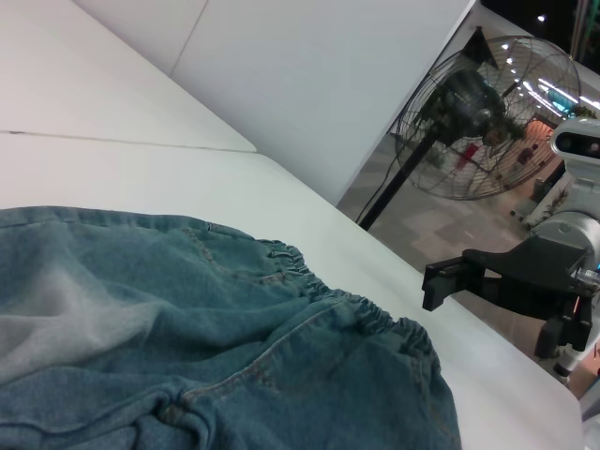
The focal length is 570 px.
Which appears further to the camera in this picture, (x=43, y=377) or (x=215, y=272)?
(x=215, y=272)

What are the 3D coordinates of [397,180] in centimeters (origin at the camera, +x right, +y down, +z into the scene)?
(32.0, -14.8, 176.0)

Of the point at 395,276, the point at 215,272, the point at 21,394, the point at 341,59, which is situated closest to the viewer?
the point at 21,394

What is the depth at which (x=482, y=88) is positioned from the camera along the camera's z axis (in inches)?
65.28

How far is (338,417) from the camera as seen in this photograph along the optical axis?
1.285 feet

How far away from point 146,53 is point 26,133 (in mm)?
555

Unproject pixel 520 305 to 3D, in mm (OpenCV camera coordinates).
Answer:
(174, 59, 442)

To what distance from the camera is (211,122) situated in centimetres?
91.6

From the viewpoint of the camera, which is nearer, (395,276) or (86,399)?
(86,399)

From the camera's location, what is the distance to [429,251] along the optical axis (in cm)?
369.0

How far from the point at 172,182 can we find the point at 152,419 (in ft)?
1.212

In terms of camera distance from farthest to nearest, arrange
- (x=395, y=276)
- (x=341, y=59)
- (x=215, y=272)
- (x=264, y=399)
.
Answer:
1. (x=341, y=59)
2. (x=395, y=276)
3. (x=215, y=272)
4. (x=264, y=399)

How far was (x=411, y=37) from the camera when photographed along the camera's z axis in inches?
34.10

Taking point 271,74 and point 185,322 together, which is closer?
point 185,322

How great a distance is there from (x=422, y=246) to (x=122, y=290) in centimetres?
346.3

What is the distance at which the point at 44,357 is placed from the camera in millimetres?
266

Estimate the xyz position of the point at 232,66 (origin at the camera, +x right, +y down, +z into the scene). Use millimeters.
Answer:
(-105, -276, 973)

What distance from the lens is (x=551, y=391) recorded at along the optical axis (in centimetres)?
72.7

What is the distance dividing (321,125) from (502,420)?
1.752ft

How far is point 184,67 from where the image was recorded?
1.006m

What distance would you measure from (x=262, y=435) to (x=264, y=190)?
48.8 centimetres

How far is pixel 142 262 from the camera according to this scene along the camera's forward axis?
41.1cm

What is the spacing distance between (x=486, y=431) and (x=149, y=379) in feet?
1.153
